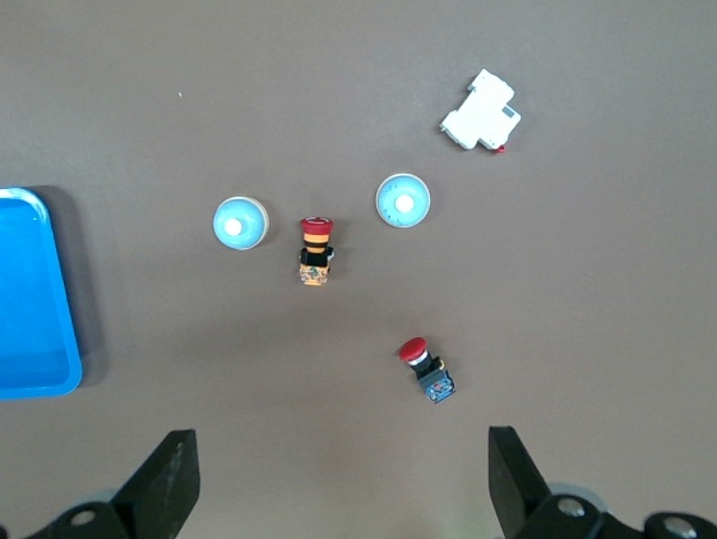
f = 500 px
Measured from the camera, the bells at pixel (241,224) is 57 centimetres away.
From where the picture was taken, the spot at pixel (624,341) is about 61 centimetres away.
As the crow flies, the bells at pixel (241,224) to the spot at pixel (10,506) is 55 centimetres.
In this image, the depth of the spot at pixel (10,506) is roughly 72 centimetres.
In this image, the depth of the spot at pixel (129,173) is roughly 60 centimetres.
Going straight from the spot at pixel (135,147) to the spot at pixel (341,538) covers 59 centimetres.
From the viewpoint of this photo, the spot at pixel (135,147) is 59 centimetres away.
Subtracting the depth of the spot at pixel (683,19) from that of the spot at pixel (341,538) gives 17 centimetres.
